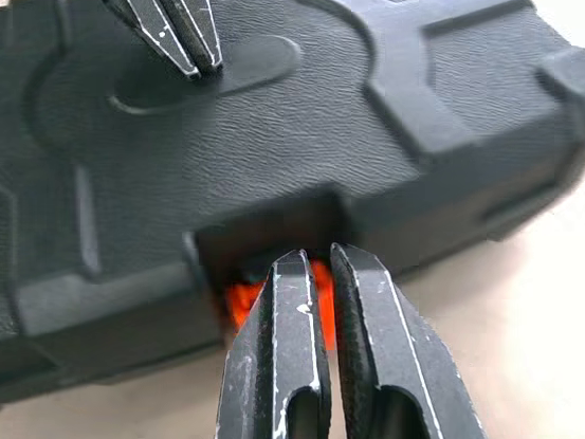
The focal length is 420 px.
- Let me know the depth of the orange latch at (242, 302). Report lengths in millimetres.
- The depth is 112 millimetres.
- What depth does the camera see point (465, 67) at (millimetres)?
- 126 millimetres from the camera.
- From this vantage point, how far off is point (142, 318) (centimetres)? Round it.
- Estimated at 10 centimetres.
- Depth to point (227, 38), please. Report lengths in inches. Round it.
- It's roughly 5 inches from the lens.
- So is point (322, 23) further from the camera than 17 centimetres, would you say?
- nope
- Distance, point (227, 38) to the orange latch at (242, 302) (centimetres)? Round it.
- Approximately 8 centimetres.
